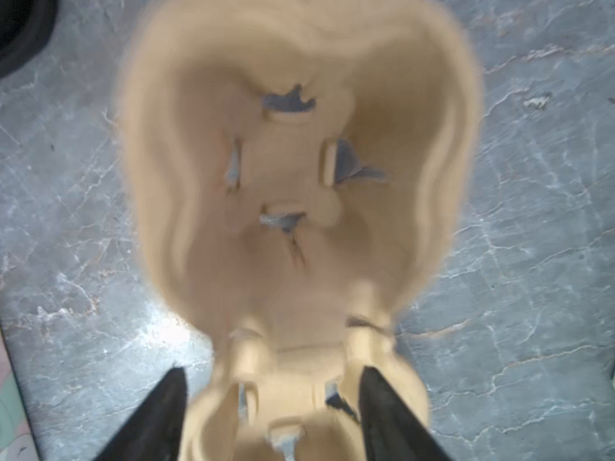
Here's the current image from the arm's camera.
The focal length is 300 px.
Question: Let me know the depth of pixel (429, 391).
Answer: 18.1 centimetres.

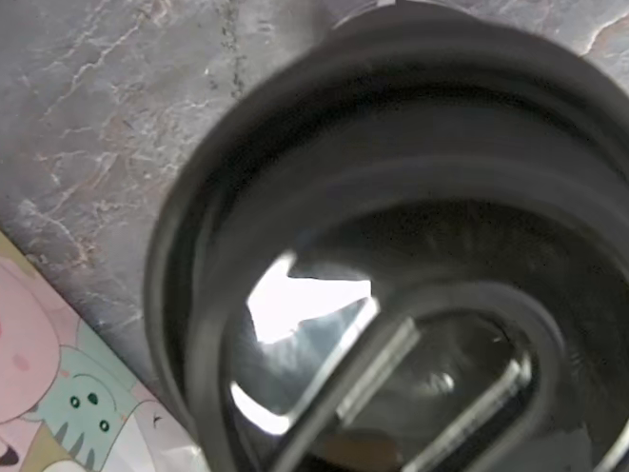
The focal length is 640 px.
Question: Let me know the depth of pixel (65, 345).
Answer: 23.3 centimetres.

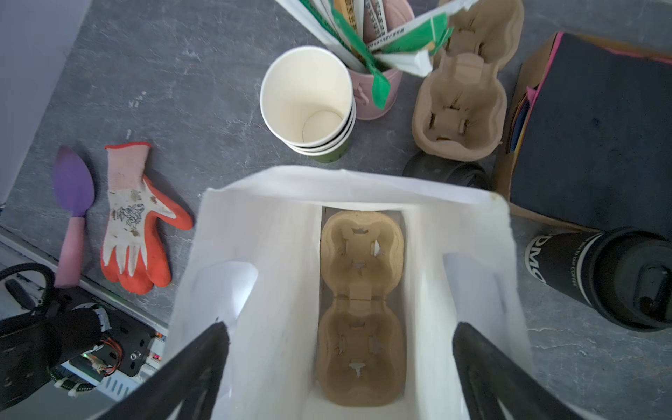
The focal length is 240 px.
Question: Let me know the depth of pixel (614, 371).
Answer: 31.6 centimetres.

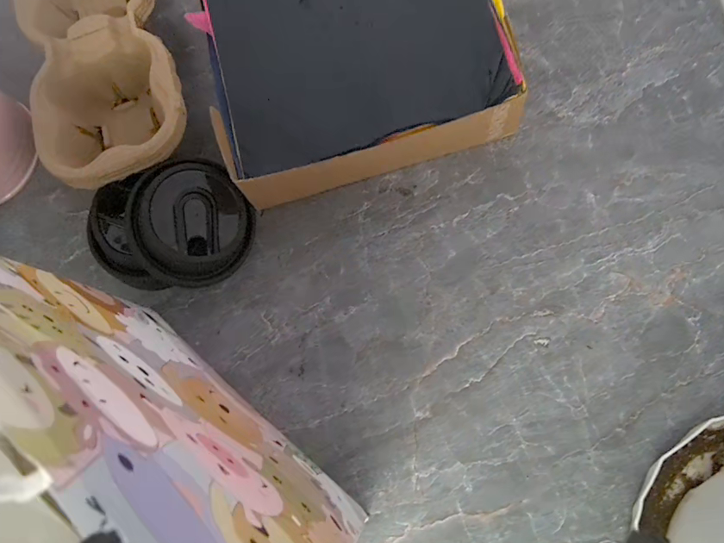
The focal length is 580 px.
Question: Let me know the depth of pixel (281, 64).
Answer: 40.7 centimetres.

